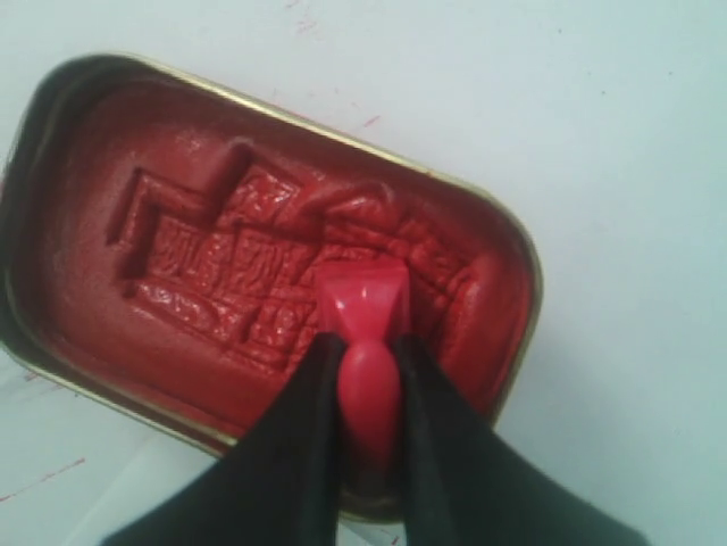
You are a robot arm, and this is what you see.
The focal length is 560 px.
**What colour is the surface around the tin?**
The surface around the tin is white or very pale grey.

**So which is further, the spot at pixel x=361, y=299 or the oblong red tin at pixel x=170, y=263?**
The oblong red tin

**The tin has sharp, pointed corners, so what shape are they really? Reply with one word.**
Rounded

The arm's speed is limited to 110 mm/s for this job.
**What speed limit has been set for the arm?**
The arm's speed limit is 110 mm/s.

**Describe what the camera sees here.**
An oblong open container with a thin metallic rim sits on a pale surface, and its inside is covered in textured red material with raised and sunken marks. Dark, blurry gripper fingers reach in from the bottom with a smooth bright red object between them. A few thin red streaks mark the surface nearby.

